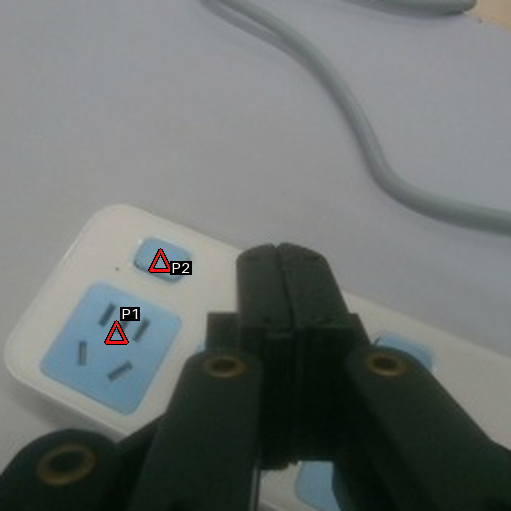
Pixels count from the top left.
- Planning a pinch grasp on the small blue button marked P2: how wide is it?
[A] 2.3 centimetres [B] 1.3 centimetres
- B
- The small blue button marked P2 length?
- 1.8 centimetres
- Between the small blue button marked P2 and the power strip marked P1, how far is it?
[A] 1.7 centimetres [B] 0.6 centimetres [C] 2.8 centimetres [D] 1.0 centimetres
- C
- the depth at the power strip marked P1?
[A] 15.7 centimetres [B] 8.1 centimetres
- A
